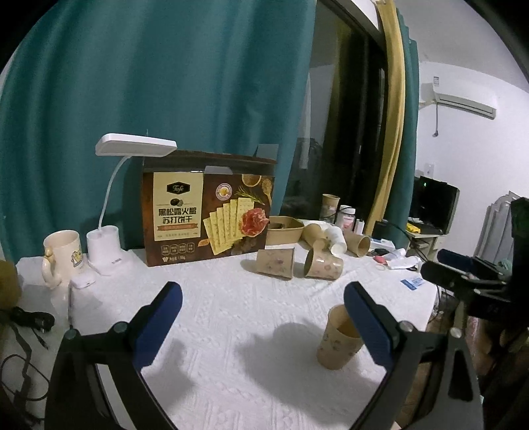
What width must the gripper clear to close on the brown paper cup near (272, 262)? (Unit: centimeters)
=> About 5.8 centimeters.
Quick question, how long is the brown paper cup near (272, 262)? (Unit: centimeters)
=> Roughly 8.4 centimeters at its longest.
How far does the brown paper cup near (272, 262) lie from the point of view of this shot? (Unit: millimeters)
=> I'd estimate 446 millimeters.
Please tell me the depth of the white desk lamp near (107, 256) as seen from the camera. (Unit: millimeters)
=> 360 millimeters.
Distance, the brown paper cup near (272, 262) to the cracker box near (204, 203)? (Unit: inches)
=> I'd say 7.9 inches.
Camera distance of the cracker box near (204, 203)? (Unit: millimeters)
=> Somewhere near 443 millimeters.
